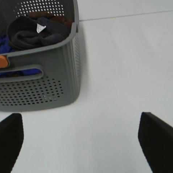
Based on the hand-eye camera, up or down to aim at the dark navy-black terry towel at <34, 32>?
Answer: Up.
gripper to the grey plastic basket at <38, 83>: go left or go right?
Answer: Left.
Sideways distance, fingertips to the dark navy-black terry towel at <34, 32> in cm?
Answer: 11.9 centimeters left.
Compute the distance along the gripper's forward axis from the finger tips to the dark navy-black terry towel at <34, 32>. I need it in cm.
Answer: 39.4 centimeters.
